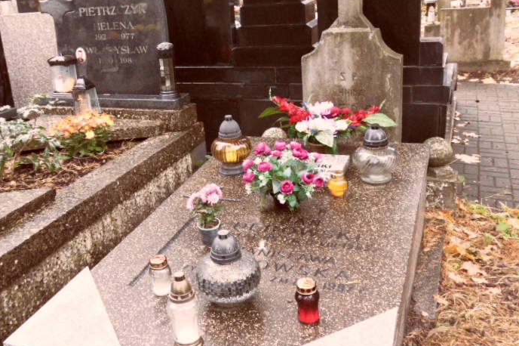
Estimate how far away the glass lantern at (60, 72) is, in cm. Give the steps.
Edges: (62, 55), (62, 94)
Real span ~ 28.4 cm
Apparent span = 94 - 55 = 39 px
Focal length ~ 540 px
Depth = focal length * real span / apparent span = 540 * 28.4 / 39 = 393.2 cm
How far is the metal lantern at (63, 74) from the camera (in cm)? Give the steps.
Edges: (62, 55), (62, 94)
Real span ~ 28.6 cm
Apparent span = 94 - 55 = 39 px
Depth = focal length * real span / apparent span = 540 * 28.6 / 39 = 396.0 cm
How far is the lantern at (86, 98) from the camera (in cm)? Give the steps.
Edges: (84, 78), (84, 113)
Real span ~ 23.7 cm
Apparent span = 113 - 78 = 35 px
Depth = focal length * real span / apparent span = 540 * 23.7 / 35 = 365.7 cm
